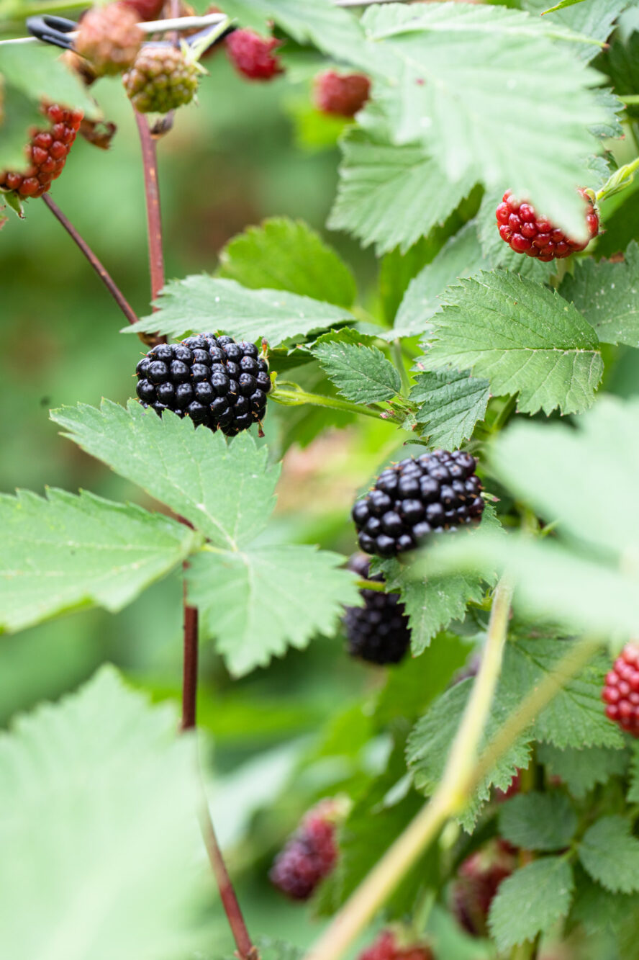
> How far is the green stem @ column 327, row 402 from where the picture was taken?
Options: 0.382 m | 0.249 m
0.249 m
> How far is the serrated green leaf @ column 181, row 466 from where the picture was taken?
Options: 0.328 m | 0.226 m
0.226 m
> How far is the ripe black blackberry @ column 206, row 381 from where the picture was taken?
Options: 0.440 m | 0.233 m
0.233 m
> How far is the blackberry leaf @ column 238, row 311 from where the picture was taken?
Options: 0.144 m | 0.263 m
0.263 m
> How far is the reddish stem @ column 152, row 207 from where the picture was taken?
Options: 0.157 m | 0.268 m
0.268 m
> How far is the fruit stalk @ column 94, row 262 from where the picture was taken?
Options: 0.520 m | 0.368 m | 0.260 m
0.260 m
